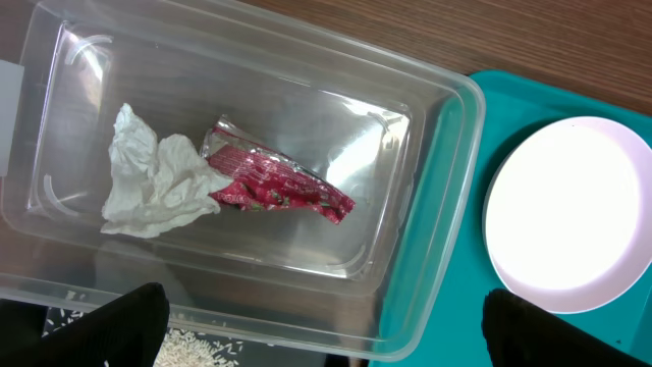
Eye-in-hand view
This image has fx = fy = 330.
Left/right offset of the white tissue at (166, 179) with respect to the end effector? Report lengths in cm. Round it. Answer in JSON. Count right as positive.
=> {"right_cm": -12}
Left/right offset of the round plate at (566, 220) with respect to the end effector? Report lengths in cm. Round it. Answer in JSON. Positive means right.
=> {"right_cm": 23}
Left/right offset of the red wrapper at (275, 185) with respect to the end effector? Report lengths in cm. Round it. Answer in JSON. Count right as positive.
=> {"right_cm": -4}
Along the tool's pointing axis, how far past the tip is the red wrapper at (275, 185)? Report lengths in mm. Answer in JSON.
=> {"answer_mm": 162}
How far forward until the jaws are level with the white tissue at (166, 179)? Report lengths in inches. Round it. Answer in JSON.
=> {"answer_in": 6}
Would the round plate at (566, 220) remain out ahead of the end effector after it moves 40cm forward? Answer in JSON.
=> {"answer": false}
